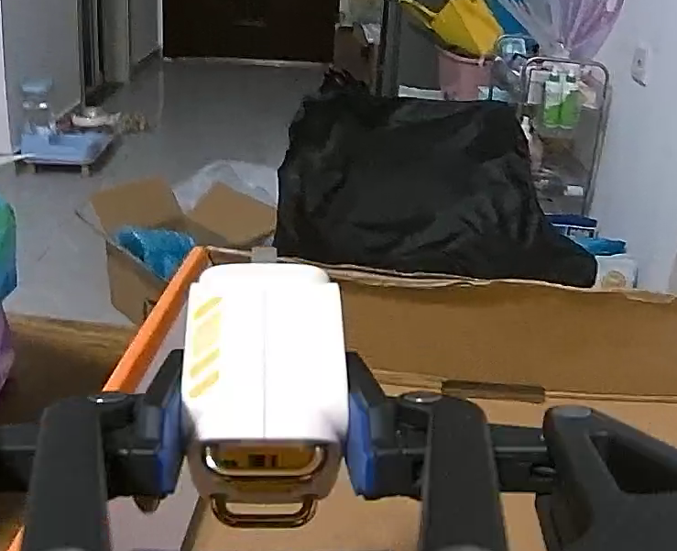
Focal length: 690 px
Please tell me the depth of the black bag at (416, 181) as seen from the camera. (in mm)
1331 millimetres
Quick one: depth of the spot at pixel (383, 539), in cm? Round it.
28 centimetres
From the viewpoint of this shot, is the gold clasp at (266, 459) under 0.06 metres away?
No
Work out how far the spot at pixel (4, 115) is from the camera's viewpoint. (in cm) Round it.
234 centimetres
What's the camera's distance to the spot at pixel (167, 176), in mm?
2544 millimetres
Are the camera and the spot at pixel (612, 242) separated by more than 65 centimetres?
Yes
